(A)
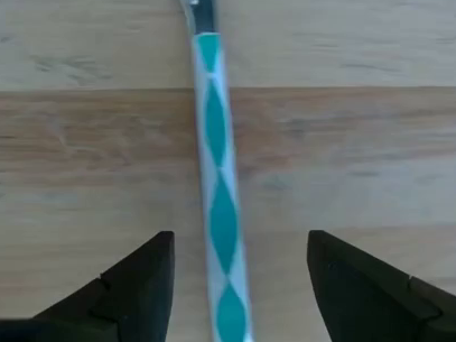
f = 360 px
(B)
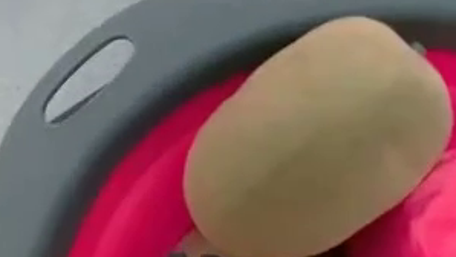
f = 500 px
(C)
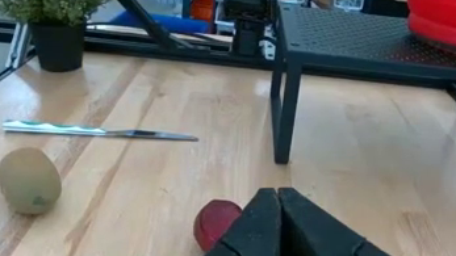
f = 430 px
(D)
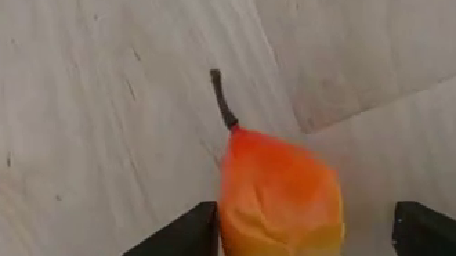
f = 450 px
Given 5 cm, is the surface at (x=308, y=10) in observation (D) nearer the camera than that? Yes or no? no
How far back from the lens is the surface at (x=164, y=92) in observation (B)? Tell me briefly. Depth: 14.0 cm.
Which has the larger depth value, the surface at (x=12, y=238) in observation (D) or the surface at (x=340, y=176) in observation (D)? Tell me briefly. Farther: the surface at (x=12, y=238) in observation (D)
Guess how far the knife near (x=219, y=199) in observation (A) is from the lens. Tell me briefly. The camera is 11.1 cm from the knife near (x=219, y=199) in observation (A).
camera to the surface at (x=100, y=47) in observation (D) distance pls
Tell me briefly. Roughly 13.0 cm.
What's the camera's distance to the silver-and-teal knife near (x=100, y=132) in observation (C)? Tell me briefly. Estimated at 51.3 cm.
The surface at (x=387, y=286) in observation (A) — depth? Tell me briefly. The depth is 7.1 cm.
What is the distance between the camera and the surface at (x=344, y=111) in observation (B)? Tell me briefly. Close to 11.8 cm.
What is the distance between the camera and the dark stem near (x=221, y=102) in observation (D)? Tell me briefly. I'd say 12.0 cm.
